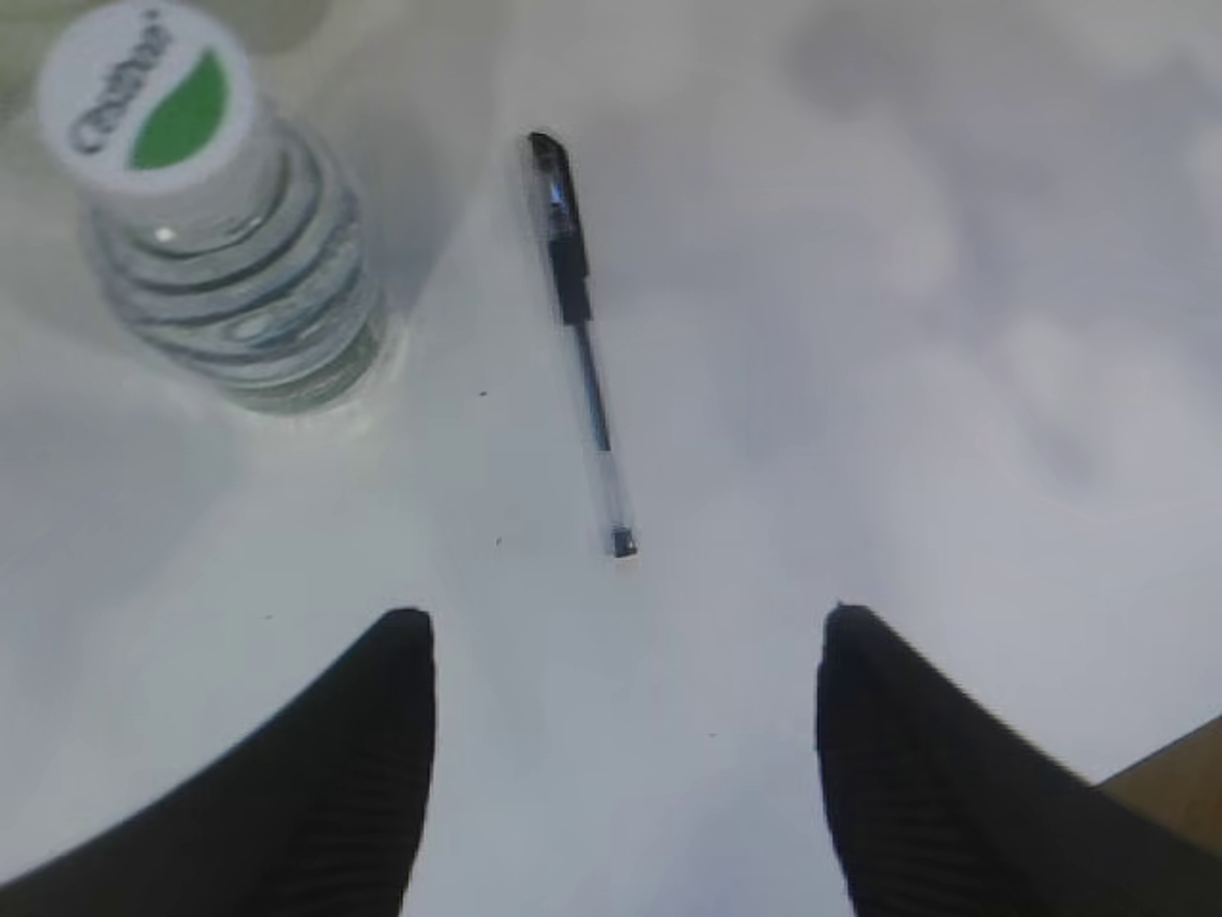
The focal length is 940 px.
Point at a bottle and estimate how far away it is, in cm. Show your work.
Pixel: (226, 247)
Edge pixels: (91, 254), (332, 158)
Size in the image = √((332 − 91)² + (254 − 158)²) = 259 px
Physical size ≈ 5.1 cm
Depth = focal length × physical size ÷ size in the image = 940 × 5.1 ÷ 259 = 18.5 cm
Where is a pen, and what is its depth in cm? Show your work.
Pixel: (566, 243)
Edge pixels: (545, 134), (622, 557)
Size in the image = √((622 − 545)² + (557 − 134)²) = 430 px
Physical size ≈ 15.4 cm
Depth = focal length × physical size ÷ size in the image = 940 × 15.4 ÷ 430 = 33.7 cm
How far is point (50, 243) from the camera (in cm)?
30.5
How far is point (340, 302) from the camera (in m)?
0.21
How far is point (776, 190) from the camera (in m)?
0.36
